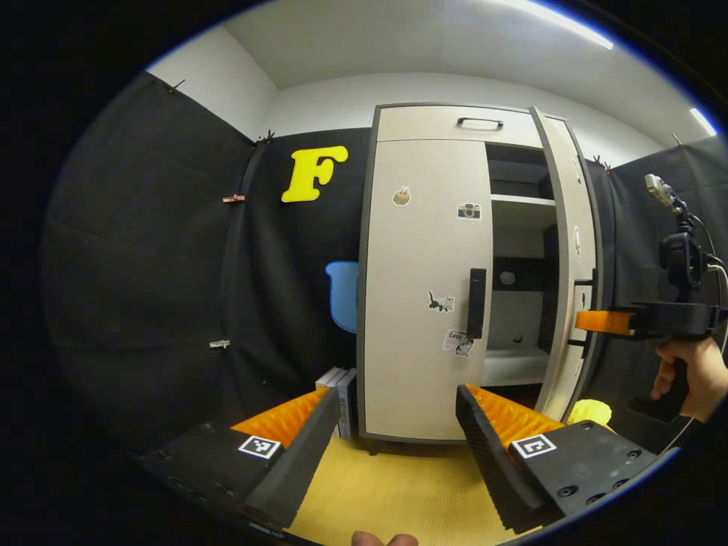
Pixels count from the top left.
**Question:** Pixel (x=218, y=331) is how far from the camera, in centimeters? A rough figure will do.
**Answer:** 90 cm

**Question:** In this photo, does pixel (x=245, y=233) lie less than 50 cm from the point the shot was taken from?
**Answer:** no

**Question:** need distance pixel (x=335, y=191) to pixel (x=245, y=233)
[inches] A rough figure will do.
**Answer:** 18 in

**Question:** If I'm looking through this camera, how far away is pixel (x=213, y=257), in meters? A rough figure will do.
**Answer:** 0.89 m

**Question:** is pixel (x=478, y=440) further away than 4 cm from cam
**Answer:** yes

